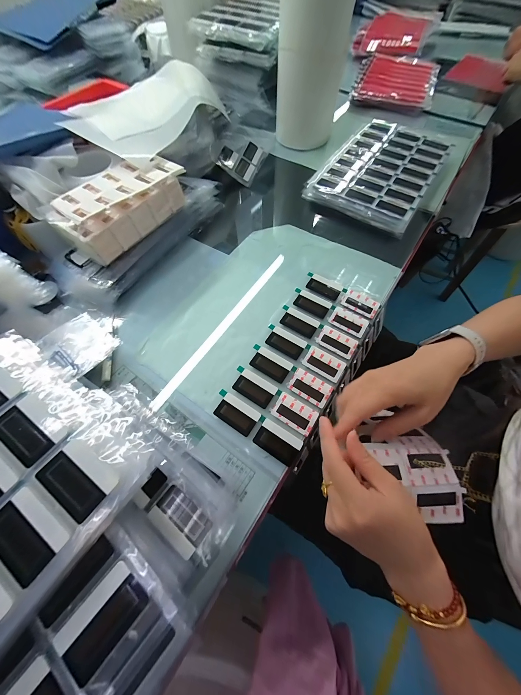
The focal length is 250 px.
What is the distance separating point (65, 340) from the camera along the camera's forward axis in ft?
1.023

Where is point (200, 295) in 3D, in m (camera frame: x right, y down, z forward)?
(-0.097, -0.083, 0.397)

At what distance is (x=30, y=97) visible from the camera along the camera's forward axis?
2.112ft

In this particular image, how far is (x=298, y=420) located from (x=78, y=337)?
30.2 centimetres

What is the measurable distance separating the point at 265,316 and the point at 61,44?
2.922 feet

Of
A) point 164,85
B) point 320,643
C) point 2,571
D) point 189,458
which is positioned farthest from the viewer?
point 164,85

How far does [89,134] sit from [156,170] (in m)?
0.129

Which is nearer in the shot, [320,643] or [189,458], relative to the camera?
[189,458]

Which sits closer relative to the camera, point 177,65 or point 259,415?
point 259,415

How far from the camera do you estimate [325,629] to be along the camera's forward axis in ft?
1.473

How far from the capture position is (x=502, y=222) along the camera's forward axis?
965mm

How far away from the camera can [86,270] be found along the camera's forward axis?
36.9cm

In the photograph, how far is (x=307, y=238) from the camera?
460mm

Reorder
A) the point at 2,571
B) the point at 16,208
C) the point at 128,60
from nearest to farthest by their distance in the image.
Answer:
1. the point at 2,571
2. the point at 16,208
3. the point at 128,60

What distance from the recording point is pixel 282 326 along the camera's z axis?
1.225 feet

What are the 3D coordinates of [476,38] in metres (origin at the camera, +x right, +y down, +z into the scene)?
(0.904, -1.291, 1.029)

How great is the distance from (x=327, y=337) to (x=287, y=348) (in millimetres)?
61

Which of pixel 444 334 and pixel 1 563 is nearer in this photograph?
pixel 1 563

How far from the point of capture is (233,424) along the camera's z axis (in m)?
0.312

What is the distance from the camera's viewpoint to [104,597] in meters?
0.171

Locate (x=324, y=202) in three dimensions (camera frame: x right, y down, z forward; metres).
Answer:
(0.124, -0.284, 0.482)

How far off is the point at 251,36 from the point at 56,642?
2.850 feet

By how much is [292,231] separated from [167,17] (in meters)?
0.698
